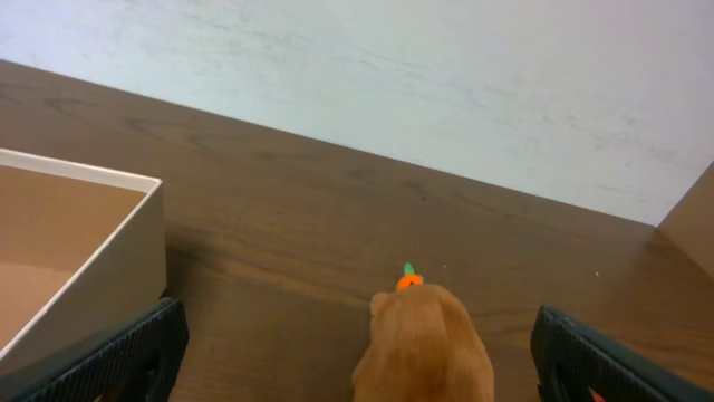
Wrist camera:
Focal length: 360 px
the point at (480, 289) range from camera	38.5 cm.
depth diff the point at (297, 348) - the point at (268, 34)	-25.3 cm.
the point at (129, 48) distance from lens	55.6 cm.
